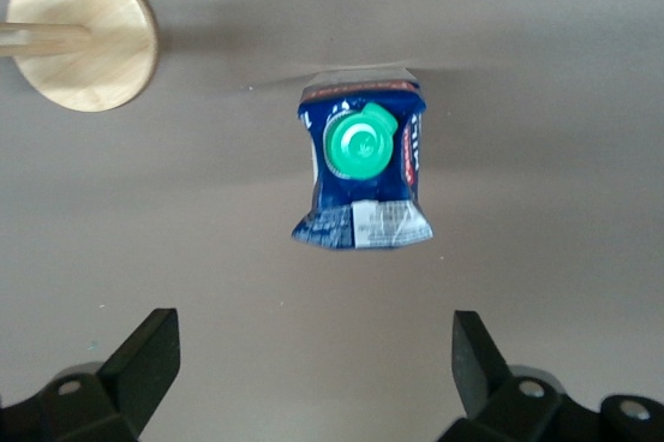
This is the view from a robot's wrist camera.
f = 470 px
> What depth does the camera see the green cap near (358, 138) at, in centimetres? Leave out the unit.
21.3
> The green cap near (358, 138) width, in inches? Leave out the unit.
1.2
